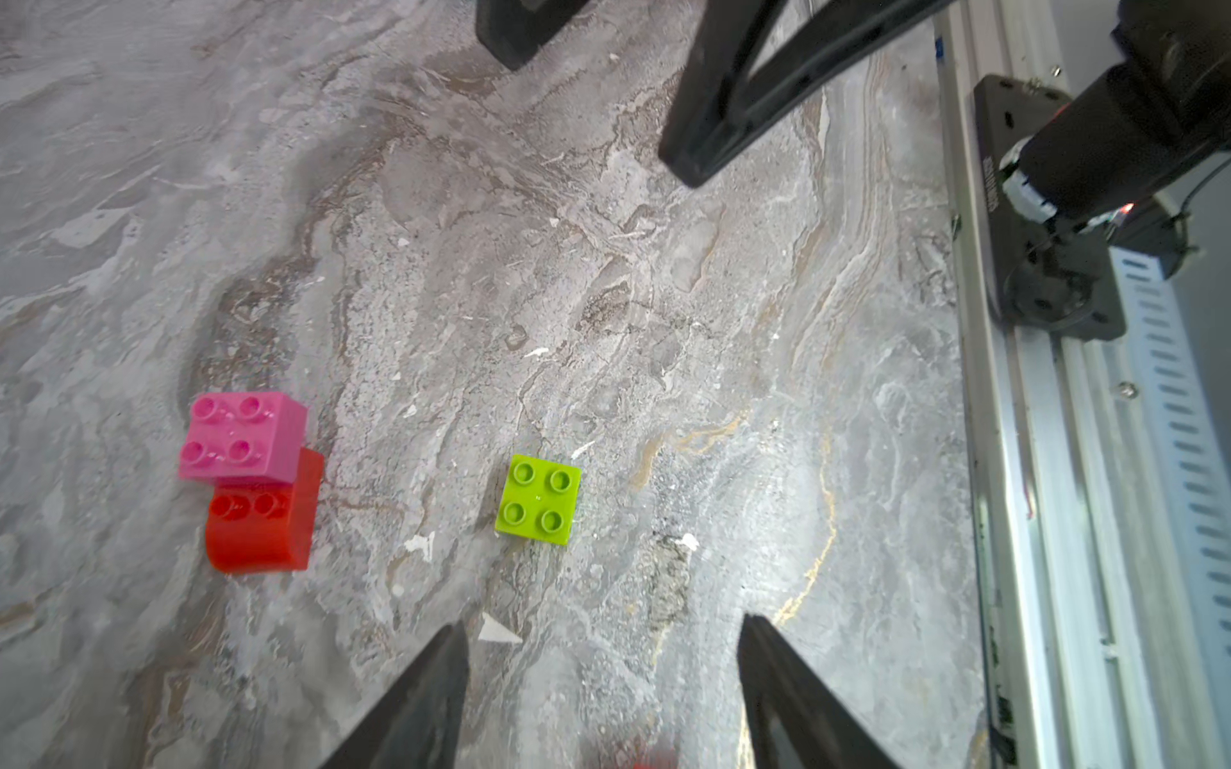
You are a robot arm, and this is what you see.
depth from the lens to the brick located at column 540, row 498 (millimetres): 193
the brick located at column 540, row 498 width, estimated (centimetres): 3.3
